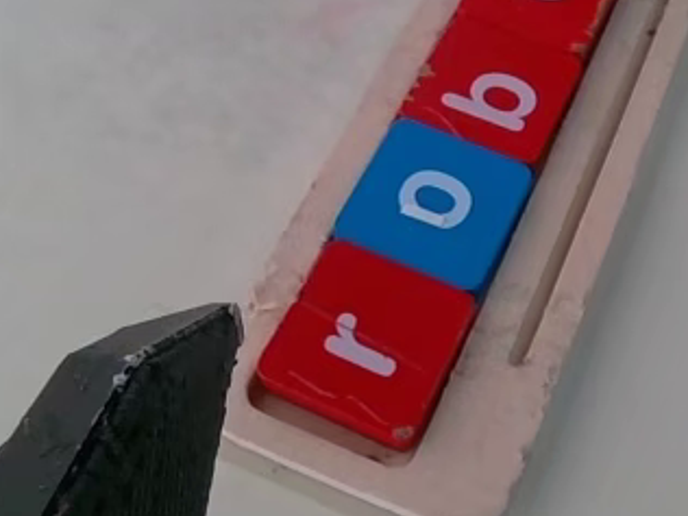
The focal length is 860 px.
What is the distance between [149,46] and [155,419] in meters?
0.15

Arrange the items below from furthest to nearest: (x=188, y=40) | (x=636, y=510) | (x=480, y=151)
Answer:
(x=188, y=40), (x=480, y=151), (x=636, y=510)

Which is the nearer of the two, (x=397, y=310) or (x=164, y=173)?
(x=397, y=310)

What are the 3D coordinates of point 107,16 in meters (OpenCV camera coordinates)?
(-0.055, -0.057, 0.213)

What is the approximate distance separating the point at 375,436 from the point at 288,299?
32 mm

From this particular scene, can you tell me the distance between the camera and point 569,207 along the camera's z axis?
0.17 meters

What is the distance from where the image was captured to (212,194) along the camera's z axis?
18.8cm

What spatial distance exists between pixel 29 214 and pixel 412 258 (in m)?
0.08

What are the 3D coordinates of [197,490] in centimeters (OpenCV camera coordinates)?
(-1.5, 2.4, 9.0)

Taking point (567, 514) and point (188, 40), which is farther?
point (188, 40)

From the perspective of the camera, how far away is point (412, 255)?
166 mm

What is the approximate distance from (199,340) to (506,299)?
8.8cm

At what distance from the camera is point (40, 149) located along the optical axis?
0.20 m

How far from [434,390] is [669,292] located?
0.06 meters

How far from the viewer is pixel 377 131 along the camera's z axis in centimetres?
18.5

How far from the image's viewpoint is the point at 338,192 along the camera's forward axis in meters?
0.18

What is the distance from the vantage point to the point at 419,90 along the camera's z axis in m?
0.18

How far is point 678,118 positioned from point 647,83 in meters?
0.01

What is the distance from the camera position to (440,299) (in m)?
0.16

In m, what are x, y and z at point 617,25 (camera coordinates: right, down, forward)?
(0.064, -0.055, 0.197)

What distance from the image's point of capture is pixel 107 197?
190mm

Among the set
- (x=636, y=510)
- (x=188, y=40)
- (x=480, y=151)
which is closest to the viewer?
(x=636, y=510)

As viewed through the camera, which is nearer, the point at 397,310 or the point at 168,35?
the point at 397,310
